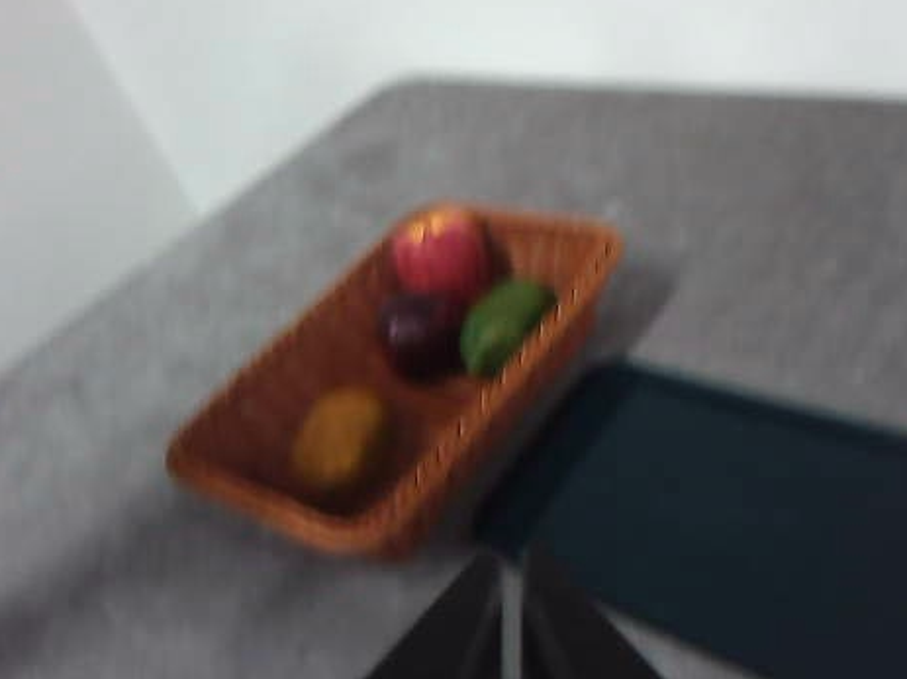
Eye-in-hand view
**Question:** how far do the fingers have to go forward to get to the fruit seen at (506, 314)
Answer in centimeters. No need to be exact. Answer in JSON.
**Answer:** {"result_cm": 43}

